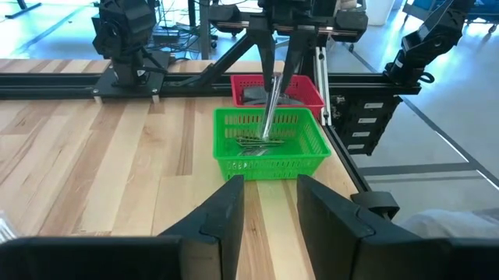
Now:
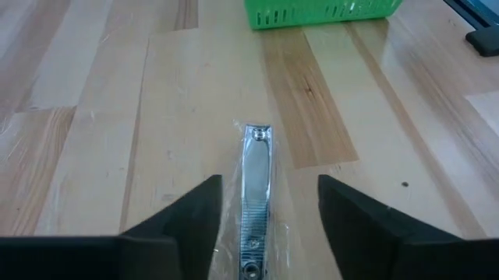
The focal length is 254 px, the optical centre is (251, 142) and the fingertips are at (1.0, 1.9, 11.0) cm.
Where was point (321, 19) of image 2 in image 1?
[267, 178]
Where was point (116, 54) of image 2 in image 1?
[138, 191]
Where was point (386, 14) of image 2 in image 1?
[308, 174]
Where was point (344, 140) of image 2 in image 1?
[269, 267]
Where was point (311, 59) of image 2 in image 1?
[258, 206]
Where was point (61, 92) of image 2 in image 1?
[102, 218]
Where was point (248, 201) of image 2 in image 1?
out of view
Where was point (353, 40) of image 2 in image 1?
[286, 192]
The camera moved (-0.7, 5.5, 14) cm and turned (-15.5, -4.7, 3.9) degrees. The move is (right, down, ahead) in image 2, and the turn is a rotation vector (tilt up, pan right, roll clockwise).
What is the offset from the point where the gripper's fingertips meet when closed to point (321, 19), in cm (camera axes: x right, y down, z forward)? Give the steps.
Same point in image 1: (267, 178)
Lens distortion: small
Without the rotation = (267, 178) rotated by (15.5, 4.7, -3.9) degrees = (288, 107)
Shift in y = 107 - 19 = 88 px
Pixels from centre = 107 - 142 = -35 px
Depth = (focal length × move down - pixels from centre × move ahead) / shift = (254 × 5.5 - (-35) × 14) / 88 = (1397 - (-490)) / 88 = 1887 / 88 = 21.4 cm
Right of the camera = (x - centre x) × depth / focal length = (321 - 251) × 21.4 / 254 = 5.9 cm
Down from the camera = (y - centre y) × depth / focal length = (19 - 142) × 21.4 / 254 = -10.4 cm
Offset = (right, down, depth) - fingertips = (5.9, -10.4, 21.4) - (1.0, 1.9, 11.0) = (4.9, -12.3, 10.4) cm
Between the fingers? no
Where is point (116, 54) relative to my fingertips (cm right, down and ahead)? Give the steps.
Same point in image 1: (138, 191)
Lens distortion: small
Without the rotation = (138, 191) rotated by (15.5, 4.7, -3.9) degrees = (165, 128)
Shift in y = 128 - 54 = 74 px
Pixels from centre = 128 - 142 = -14 px
Depth = (focal length × move down - pixels from centre × move ahead) / shift = (254 × 5.5 - (-14) × 14) / 74 = (1397 - (-196)) / 74 = 1593 / 74 = 21.5 cm
Right of the camera ≈ -11.5 cm
Down from the camera ≈ -7.6 cm
Offset = (right, down, depth) - fingertips = (-11.5, -7.6, 21.5) - (1.0, 1.9, 11.0) = (-12.5, -9.5, 10.5) cm
Between the fingers? no
